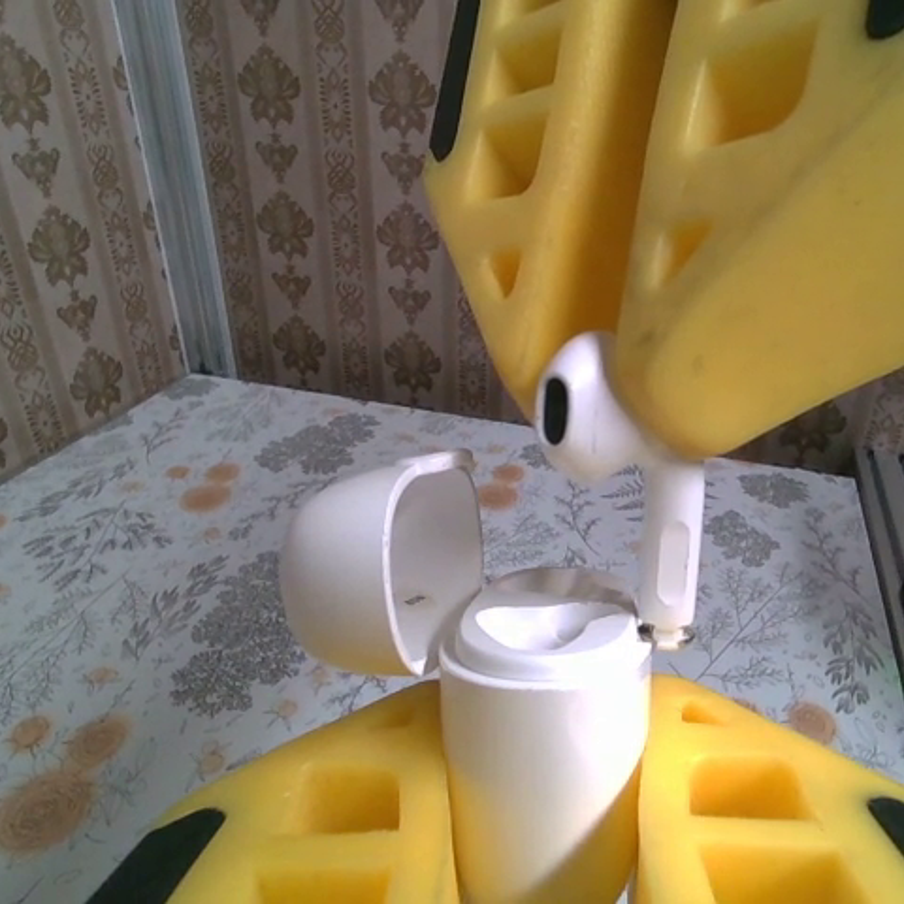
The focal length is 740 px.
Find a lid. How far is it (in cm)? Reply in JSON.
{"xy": [345, 564], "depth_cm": 7.7}
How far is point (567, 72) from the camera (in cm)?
7.7
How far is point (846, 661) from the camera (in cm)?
47.0
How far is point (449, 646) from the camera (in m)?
0.076
